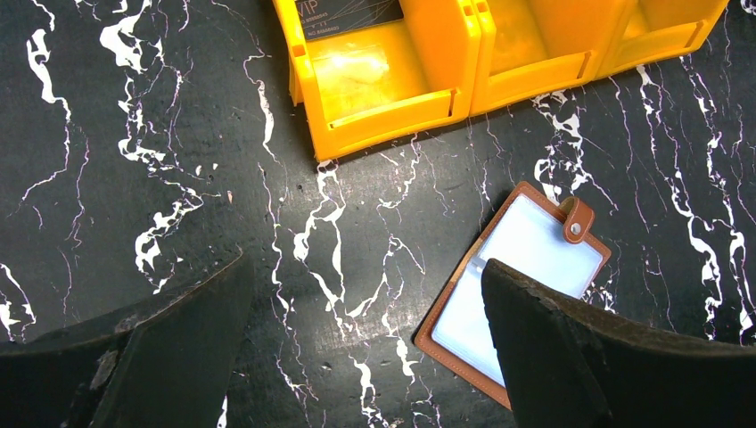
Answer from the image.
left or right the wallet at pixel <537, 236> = right
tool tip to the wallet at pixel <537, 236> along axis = 10.4 cm
